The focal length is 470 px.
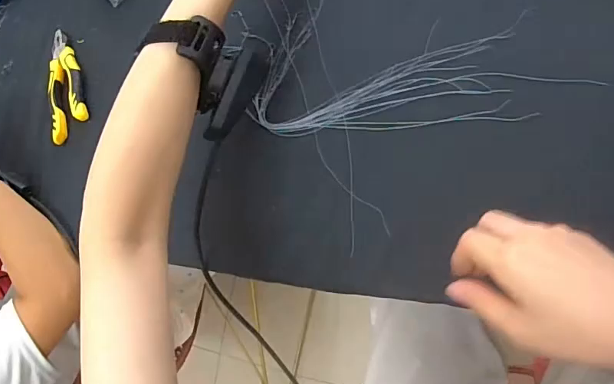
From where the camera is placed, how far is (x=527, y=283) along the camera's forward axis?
8.06 inches

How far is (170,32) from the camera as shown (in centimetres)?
29.4

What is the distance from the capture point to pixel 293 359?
106.7 cm

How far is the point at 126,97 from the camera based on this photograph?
279 millimetres

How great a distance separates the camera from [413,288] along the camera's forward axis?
12.82 inches

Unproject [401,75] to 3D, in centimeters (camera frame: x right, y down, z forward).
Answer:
(7.4, -9.7, 37.2)

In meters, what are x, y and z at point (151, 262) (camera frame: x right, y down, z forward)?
(-0.090, 0.037, 0.257)

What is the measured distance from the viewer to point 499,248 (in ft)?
0.745

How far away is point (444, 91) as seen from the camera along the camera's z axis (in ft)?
1.169

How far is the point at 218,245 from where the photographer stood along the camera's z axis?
382 millimetres

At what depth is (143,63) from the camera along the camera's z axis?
0.287m
